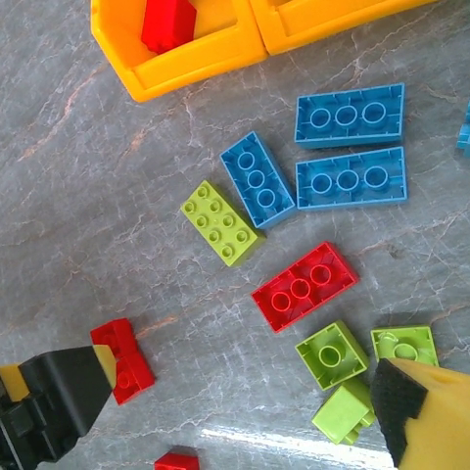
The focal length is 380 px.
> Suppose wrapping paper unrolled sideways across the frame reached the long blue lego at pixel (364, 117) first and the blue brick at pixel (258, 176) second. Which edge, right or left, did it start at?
right
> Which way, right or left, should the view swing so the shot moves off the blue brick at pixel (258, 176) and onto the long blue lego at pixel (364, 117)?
right
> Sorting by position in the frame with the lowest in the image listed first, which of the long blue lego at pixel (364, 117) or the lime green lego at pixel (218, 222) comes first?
the lime green lego
